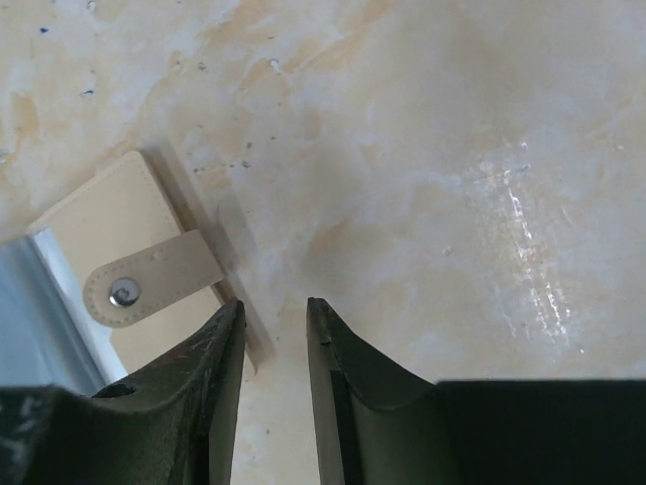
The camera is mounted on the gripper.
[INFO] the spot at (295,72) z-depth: 7 inches.
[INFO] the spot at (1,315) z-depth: 7 inches.
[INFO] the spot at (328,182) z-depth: 7 inches.
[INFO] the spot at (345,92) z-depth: 7 inches.
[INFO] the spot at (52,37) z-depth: 7 inches.
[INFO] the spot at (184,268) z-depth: 7 inches.
